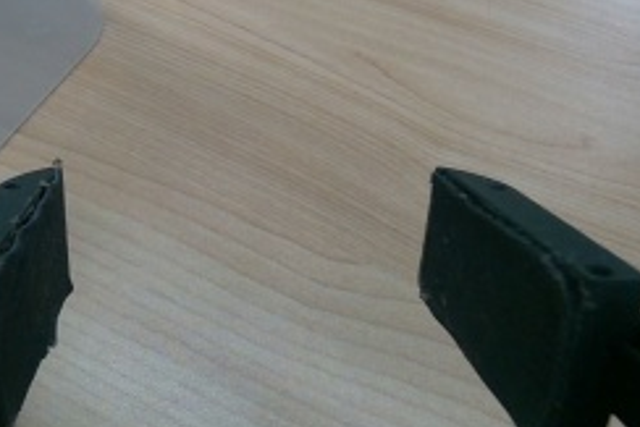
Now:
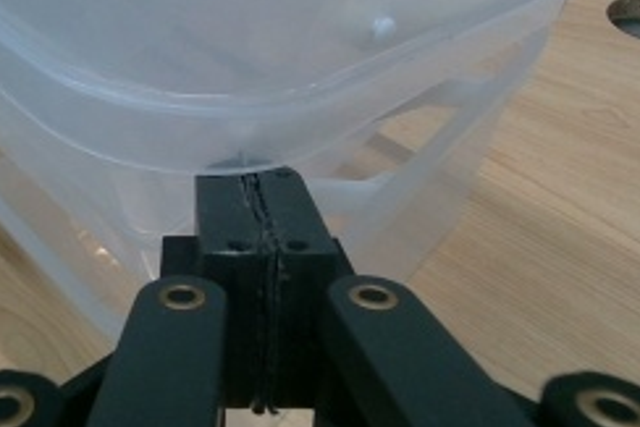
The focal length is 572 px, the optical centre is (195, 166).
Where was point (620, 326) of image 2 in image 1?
[242, 114]
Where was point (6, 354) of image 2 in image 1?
out of view
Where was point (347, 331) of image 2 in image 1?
on the gripper
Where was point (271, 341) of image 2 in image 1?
moved
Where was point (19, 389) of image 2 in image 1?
on the gripper
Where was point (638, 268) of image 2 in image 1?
[262, 61]
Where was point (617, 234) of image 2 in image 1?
[246, 34]
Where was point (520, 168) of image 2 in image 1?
out of view
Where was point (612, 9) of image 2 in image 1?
out of view
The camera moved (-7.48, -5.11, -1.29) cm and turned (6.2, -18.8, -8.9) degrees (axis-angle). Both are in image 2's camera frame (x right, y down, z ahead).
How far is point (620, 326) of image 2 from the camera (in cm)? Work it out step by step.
Match in image 1: (242, 114)
Lens distortion: small
Without the rotation = (242, 114) rotated by (-6.2, 18.8, 8.9) degrees = (446, 199)
Parallax in x = 446 − 620 = -174 px
Pixels from centre = 446 − 195 = 251 px
Depth = (focal length × move right − pixels from centre × move ahead) ÷ parallax = (572 × (-7.48) − 251 × (-1.29)) ÷ (-174) = (-4278.56 − (-323.79)) ÷ (-174) = -3954.77 ÷ (-174) = 22.7 cm
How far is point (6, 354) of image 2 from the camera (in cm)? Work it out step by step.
Match in image 1: out of view, so can't triangulate
Depth ≈ 24.7 cm
